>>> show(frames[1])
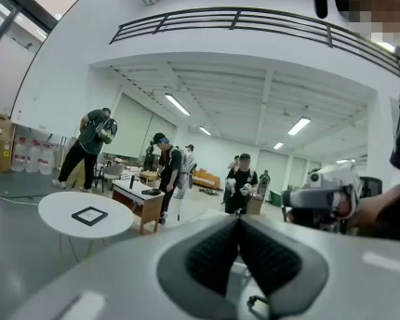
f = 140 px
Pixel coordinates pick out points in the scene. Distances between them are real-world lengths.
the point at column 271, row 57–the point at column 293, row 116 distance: 212 cm
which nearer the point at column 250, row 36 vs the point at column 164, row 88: the point at column 250, row 36
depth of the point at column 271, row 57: 121 cm
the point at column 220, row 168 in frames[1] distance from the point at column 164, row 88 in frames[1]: 399 cm
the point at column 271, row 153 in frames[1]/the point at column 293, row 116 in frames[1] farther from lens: the point at column 271, row 153 in frames[1]
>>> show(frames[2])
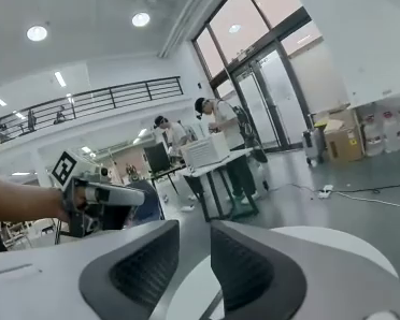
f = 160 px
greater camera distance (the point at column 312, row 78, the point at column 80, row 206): the point at column 312, row 78
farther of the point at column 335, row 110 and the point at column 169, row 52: the point at column 169, row 52
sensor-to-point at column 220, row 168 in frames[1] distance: 623 cm
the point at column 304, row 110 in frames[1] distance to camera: 230 cm
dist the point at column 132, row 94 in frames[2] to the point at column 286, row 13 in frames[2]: 494 cm
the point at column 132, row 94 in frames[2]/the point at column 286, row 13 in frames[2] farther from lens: the point at column 132, row 94 in frames[2]
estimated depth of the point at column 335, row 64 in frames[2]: 203 cm
